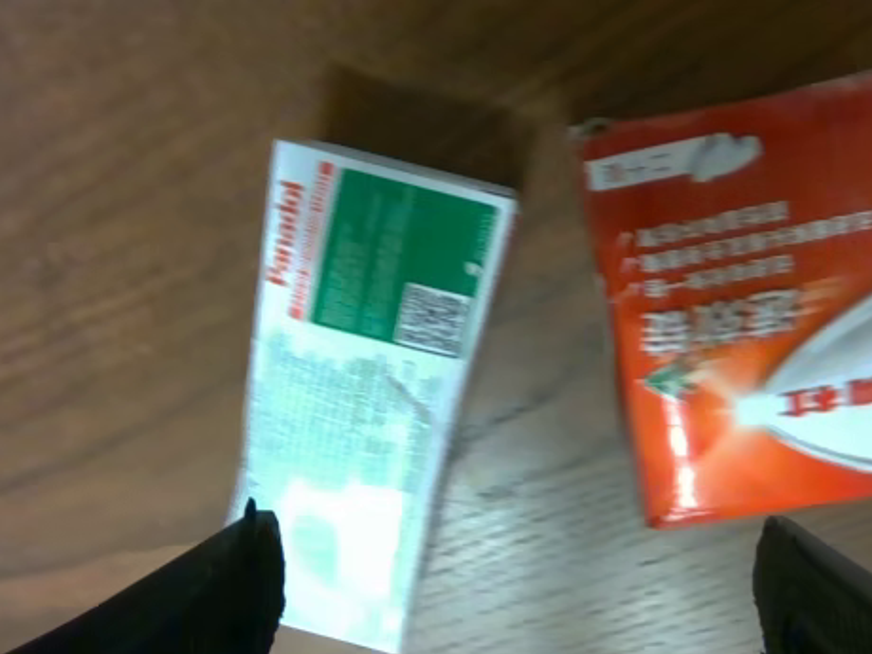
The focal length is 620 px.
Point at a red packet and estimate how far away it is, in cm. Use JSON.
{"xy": [778, 201], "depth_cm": 11.1}
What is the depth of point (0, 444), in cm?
18.3
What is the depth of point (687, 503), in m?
0.130
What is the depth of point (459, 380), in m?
0.136
